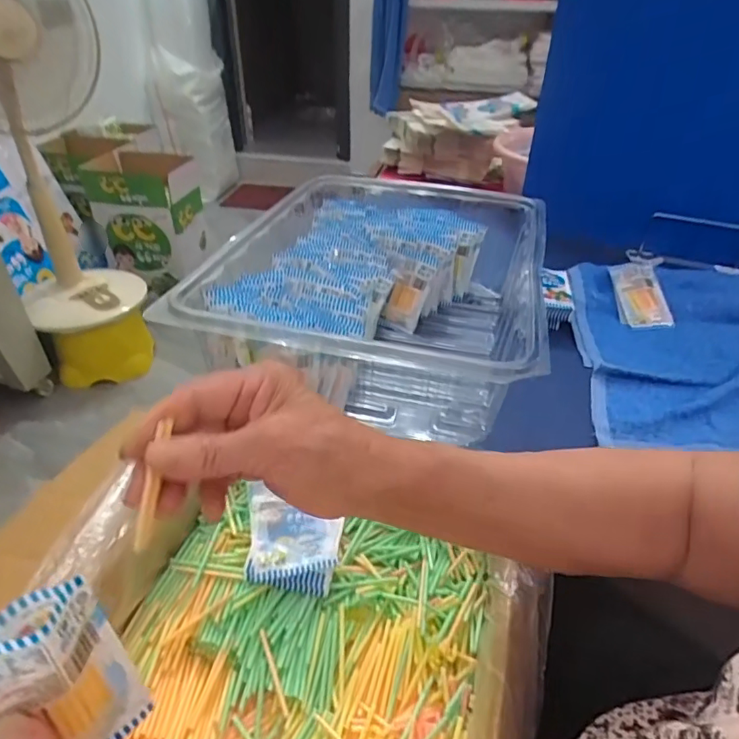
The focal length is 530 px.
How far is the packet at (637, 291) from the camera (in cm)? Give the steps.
Edges: (633, 262), (648, 328)
True span ≈ 9.3 cm
Span in the image = √((648 - 633)² + (328 - 262)²) = 68 px
Depth = focal length · true span / span in the image = 530 · 9.3 / 68 = 72.5 cm
